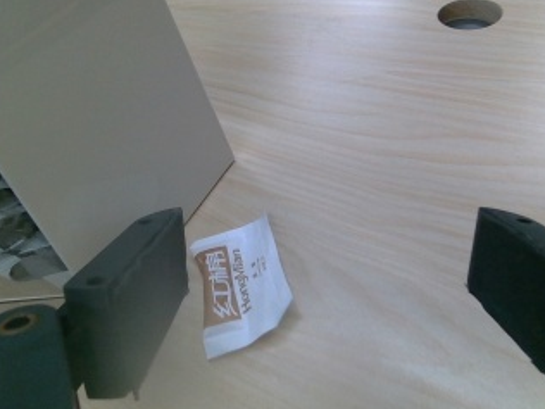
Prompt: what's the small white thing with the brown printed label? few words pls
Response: a small paper sachet

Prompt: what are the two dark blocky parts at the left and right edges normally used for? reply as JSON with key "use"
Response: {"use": "gripping objects"}

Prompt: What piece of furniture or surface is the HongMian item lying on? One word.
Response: table

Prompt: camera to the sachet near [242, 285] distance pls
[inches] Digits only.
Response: 8

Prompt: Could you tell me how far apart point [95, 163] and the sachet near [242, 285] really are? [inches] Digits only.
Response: 4

